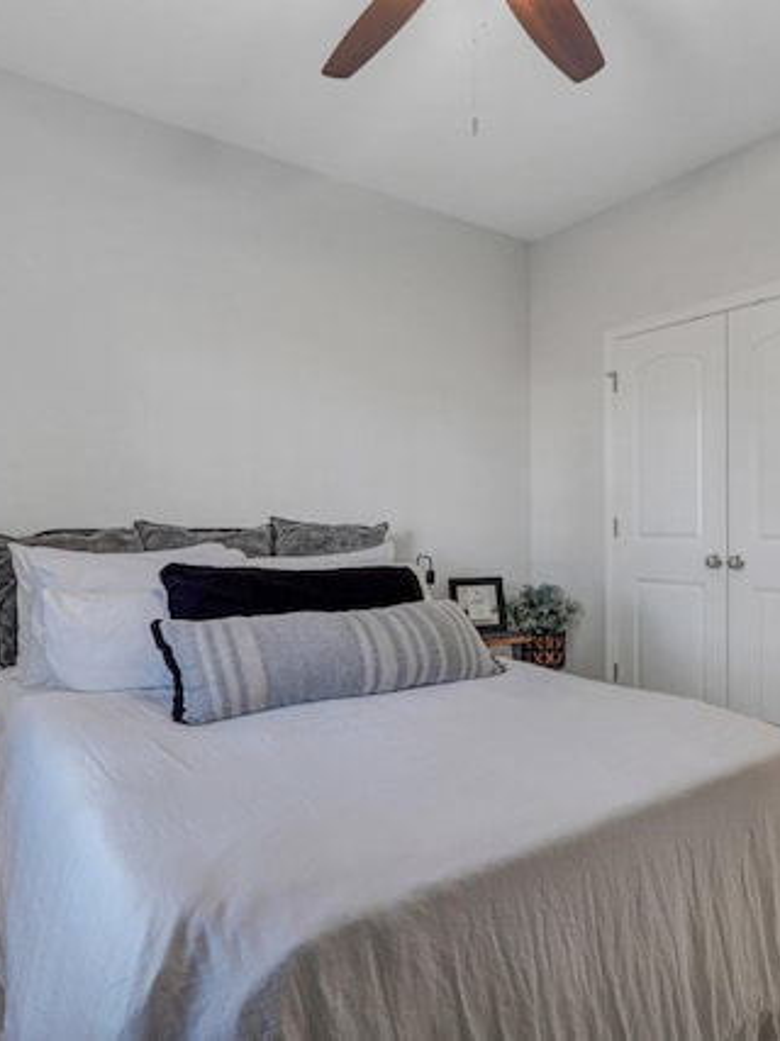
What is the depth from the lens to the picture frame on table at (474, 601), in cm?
363.3
